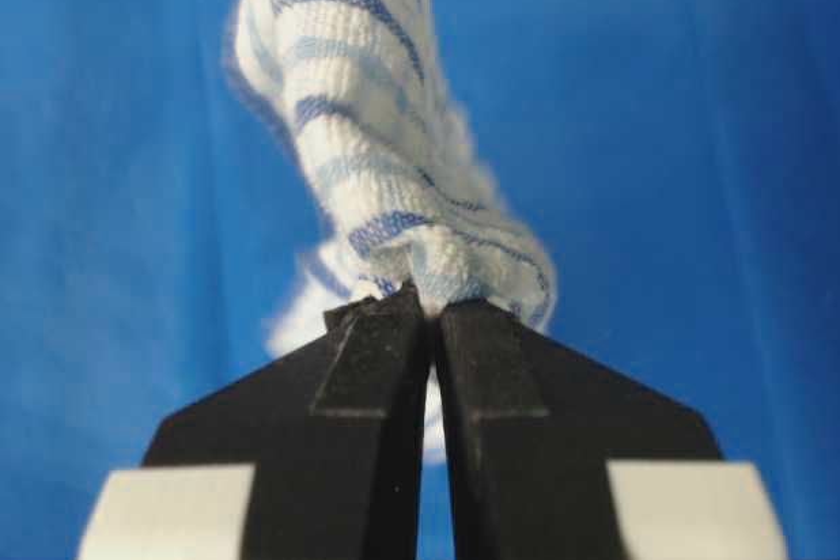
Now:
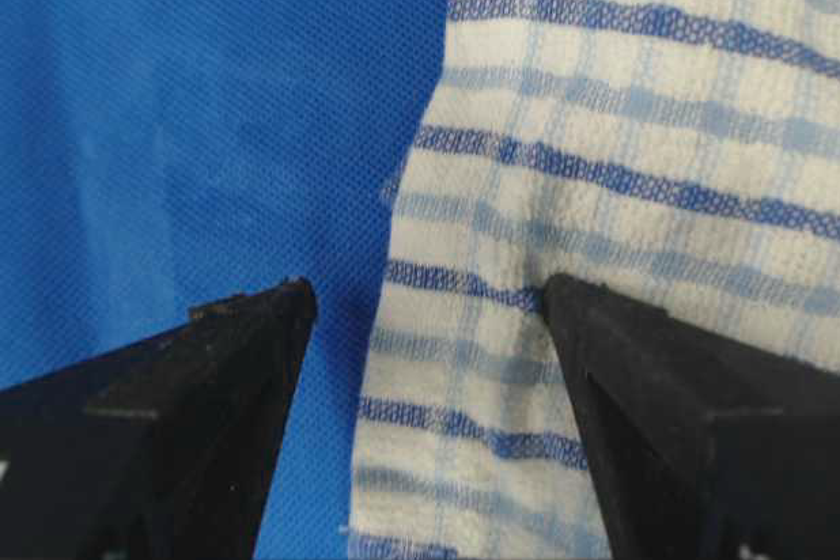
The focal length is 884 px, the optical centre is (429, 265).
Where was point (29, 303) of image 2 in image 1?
[218, 365]
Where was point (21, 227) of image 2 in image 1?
[217, 336]
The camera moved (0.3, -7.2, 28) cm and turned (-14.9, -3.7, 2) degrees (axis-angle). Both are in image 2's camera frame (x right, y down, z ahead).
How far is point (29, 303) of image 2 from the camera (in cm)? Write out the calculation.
Match in image 1: (218, 365)
Lens distortion: small
With the camera's turn undone = (218, 365) rotated by (14.9, 3.7, -2) degrees = (277, 140)
Shift in x = 277 - 29 = 248 px
Pixels from centre = 277 - 429 = -152 px
Depth = (focal length × move right - pixels from centre × move ahead) / shift = (884 × 0.3 - (-152) × 28) / 248 = (265.2 - (-4256)) / 248 = 4521.2 / 248 = 18.2 cm
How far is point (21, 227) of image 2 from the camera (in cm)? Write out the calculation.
Match in image 1: (217, 336)
Lens distortion: small
With the camera's turn undone = (217, 336) rotated by (14.9, 3.7, -2) degrees = (273, 111)
Shift in x = 273 - 21 = 252 px
Pixels from centre = 273 - 429 = -156 px
Depth = (focal length × move right - pixels from centre × move ahead) / shift = (884 × 0.3 - (-156) × 28) / 252 = (265.2 - (-4368)) / 252 = 4633.2 / 252 = 18.4 cm
